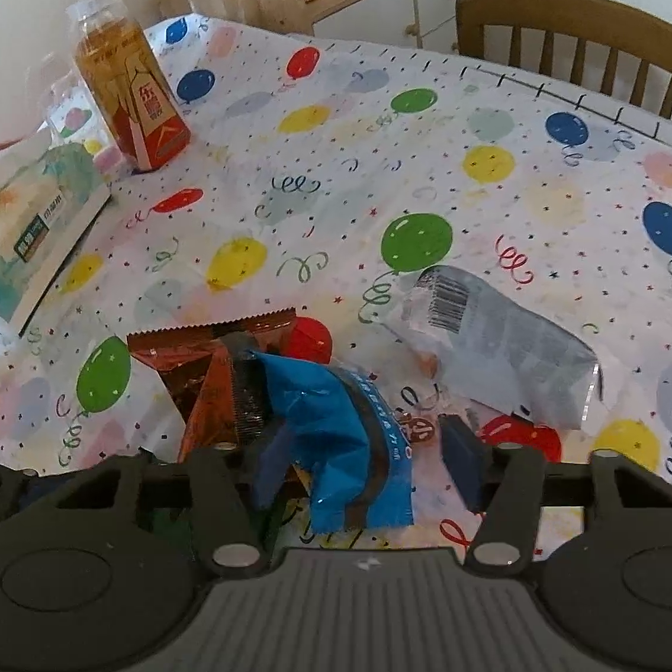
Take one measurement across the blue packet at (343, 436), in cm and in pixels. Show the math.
Actual size ~ 6.5 cm
Endpoints: (319, 364), (374, 527)
Size in pixels = sqrt((374 - 319)**2 + (527 - 364)**2) = 172 px
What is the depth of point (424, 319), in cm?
20.2
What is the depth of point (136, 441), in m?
0.217
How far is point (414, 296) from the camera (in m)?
0.202
